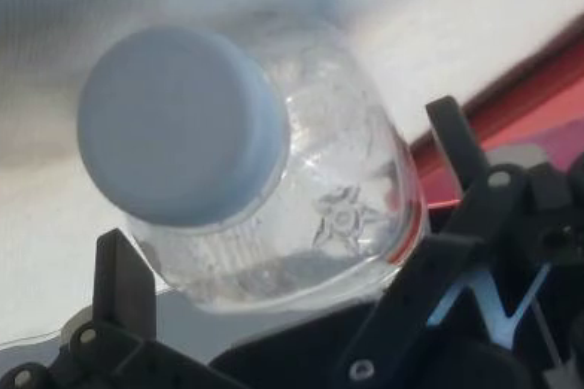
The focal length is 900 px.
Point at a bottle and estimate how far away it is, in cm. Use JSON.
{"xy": [246, 146], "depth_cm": 14.3}
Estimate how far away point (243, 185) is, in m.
0.147
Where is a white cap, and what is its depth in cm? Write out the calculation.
Position in the image: (183, 119)
Opposite edges: (78, 126), (286, 126)
Span in the image = 286 - 78 = 208 px
Real span: about 3.5 cm
Depth = focal length * real span / span in the image = 900 * 3.5 / 208 = 15.1 cm
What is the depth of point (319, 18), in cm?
21.3
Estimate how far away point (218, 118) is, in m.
0.141
